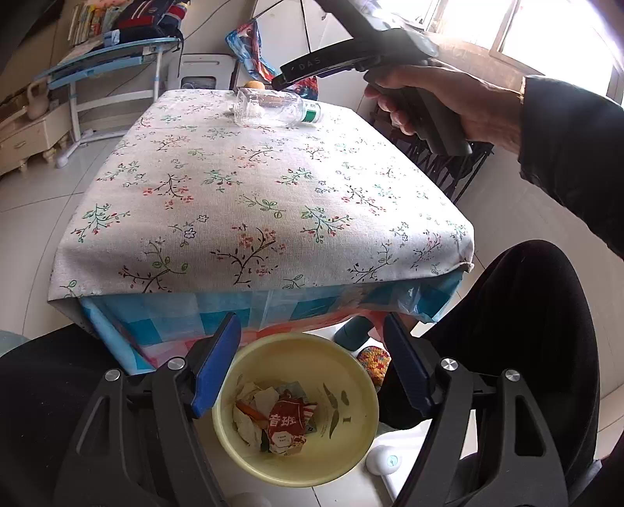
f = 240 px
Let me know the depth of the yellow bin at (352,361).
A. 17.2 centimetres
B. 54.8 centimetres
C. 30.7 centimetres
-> C. 30.7 centimetres
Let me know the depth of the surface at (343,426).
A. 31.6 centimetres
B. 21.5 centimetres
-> A. 31.6 centimetres
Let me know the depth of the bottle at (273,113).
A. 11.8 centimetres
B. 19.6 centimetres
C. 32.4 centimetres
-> C. 32.4 centimetres
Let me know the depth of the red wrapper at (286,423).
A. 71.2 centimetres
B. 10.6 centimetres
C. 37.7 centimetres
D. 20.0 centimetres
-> C. 37.7 centimetres
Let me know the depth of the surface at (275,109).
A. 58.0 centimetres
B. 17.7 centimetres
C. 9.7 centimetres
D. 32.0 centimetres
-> D. 32.0 centimetres
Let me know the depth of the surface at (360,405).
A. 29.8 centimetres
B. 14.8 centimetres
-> A. 29.8 centimetres
